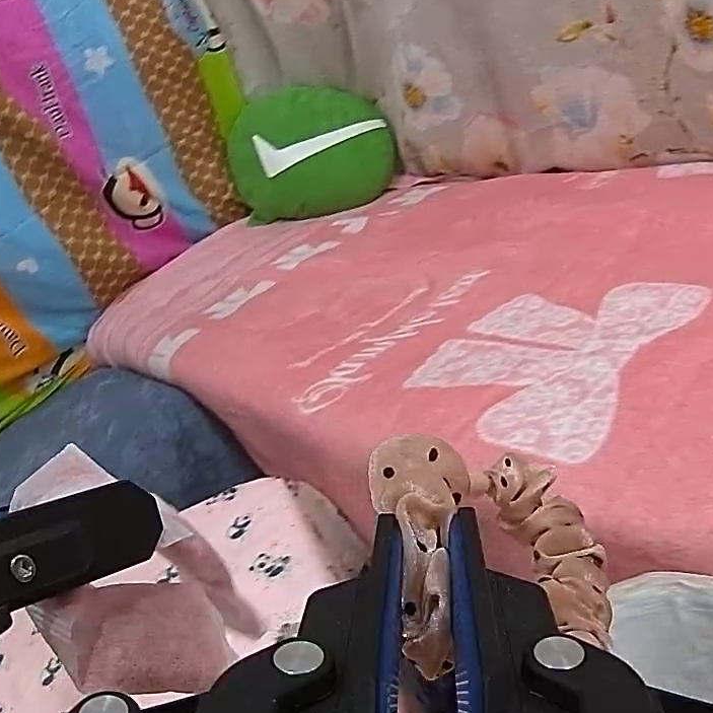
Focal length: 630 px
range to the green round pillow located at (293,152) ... 119.4 centimetres.
